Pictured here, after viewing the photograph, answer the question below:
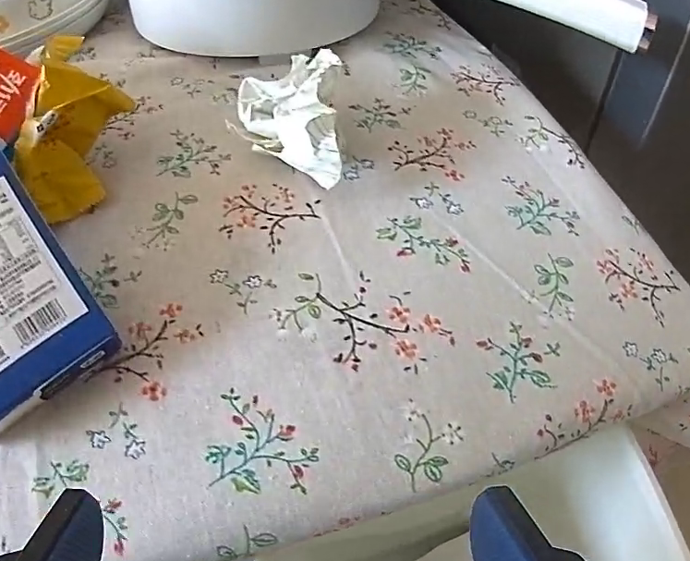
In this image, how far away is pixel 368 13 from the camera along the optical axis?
43.0cm

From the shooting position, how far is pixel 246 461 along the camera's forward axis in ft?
0.743

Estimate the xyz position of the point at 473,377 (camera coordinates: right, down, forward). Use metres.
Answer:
(0.060, 0.044, 0.257)

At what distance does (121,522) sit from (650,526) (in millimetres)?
279

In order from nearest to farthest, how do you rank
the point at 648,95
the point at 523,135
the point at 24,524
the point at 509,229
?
the point at 24,524 < the point at 509,229 < the point at 523,135 < the point at 648,95

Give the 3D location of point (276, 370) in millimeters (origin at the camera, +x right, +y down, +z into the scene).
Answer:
(-31, 41, 255)

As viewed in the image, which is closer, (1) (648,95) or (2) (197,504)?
(2) (197,504)

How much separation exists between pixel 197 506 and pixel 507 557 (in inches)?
6.04

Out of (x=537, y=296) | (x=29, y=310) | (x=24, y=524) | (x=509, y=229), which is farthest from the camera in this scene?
(x=509, y=229)

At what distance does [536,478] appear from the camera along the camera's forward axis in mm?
356

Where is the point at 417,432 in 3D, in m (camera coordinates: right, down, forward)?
(0.032, 0.065, 0.239)

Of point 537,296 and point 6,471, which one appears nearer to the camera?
point 6,471

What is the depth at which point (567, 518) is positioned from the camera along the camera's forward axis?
1.122 feet

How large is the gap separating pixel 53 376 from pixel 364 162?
220mm

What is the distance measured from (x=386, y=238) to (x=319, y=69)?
0.382 feet

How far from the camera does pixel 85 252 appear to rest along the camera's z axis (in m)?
0.296

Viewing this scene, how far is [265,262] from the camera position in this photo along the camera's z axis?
0.968 ft

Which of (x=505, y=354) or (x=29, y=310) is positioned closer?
(x=29, y=310)

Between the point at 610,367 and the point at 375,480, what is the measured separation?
13.3 cm

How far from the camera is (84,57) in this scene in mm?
428

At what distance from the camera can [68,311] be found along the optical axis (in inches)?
9.25

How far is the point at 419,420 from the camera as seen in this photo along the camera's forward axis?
243mm

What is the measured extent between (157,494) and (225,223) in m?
0.156
